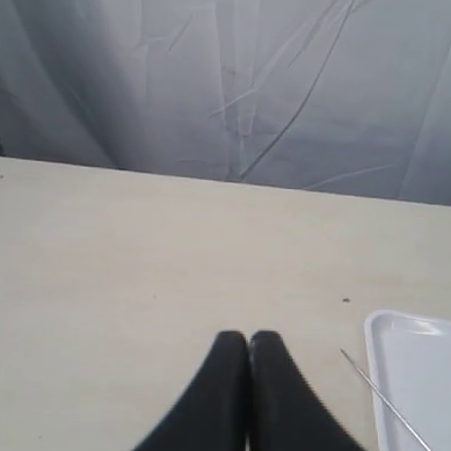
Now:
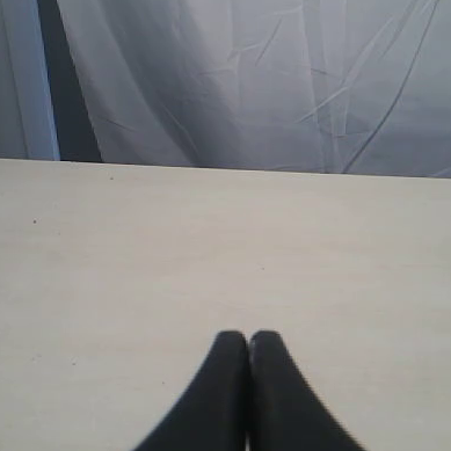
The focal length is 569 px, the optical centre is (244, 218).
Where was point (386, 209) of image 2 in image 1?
[281, 228]
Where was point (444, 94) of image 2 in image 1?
[348, 105]
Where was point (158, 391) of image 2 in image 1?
[33, 447]
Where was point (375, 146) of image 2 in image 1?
[279, 148]
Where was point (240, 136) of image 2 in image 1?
[146, 125]
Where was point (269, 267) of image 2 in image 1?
[160, 296]
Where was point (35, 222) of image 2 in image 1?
out of view
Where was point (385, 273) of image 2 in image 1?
[271, 305]
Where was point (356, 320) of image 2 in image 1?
hidden
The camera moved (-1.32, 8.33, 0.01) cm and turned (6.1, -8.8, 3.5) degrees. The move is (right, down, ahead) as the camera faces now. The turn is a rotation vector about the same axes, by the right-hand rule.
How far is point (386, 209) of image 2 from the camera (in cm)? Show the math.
Same point in image 1: (281, 228)
Lens distortion: small
Corrected for the turn = (281, 228) rotated by (-6.1, 8.8, -3.5) degrees = (373, 285)
Shift in y = 285 − 209 = 76 px
Pixels from centre = 285 − 218 = 67 px
Depth = (focal length × move down − pixels from centre × move ahead) ÷ shift = (569 × 8.33 − 67 × 0.01) ÷ 76 = (4739.77 − 0.67) ÷ 76 = 4739.1 ÷ 76 = 62.4 cm
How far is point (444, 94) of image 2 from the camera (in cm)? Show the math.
Same point in image 1: (348, 105)
Lens distortion: small
Corrected for the turn = (348, 105) rotated by (-6.1, 8.8, -3.5) degrees = (434, 155)
Shift in y = 155 − 94 = 61 px
Pixels from centre = 155 − 218 = -63 px
Depth = (focal length × move down − pixels from centre × move ahead) ÷ shift = (569 × 8.33 − (-63) × 0.01) ÷ 61 = (4739.77 − (-0.63)) ÷ 61 = 4740.4 ÷ 61 = 77.7 cm
